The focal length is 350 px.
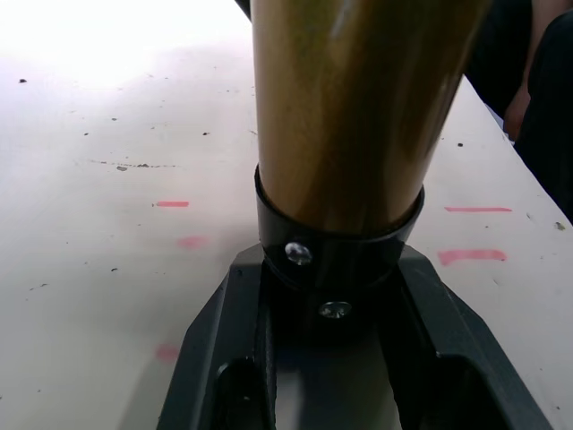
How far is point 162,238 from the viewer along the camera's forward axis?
4.24 inches

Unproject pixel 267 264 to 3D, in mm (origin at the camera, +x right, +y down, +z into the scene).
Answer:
(-4, 11, 75)

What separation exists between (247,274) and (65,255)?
65 millimetres

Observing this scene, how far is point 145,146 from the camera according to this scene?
141 millimetres

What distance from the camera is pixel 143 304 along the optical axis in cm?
9.2

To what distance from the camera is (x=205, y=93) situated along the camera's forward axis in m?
0.17

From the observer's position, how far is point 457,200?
12.5cm

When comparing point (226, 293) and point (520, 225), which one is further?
point (520, 225)

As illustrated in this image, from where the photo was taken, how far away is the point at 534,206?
123mm

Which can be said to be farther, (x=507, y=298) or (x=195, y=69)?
(x=195, y=69)

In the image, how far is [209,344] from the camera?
6.0 cm

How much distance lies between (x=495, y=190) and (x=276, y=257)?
0.10 metres

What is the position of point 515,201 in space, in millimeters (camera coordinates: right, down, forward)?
(81, -4, 125)

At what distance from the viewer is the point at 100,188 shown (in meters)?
0.12

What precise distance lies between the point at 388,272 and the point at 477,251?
0.181 feet

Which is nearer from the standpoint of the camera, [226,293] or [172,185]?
[226,293]

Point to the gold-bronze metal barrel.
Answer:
(344,107)

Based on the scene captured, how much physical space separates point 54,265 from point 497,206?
14.2 cm
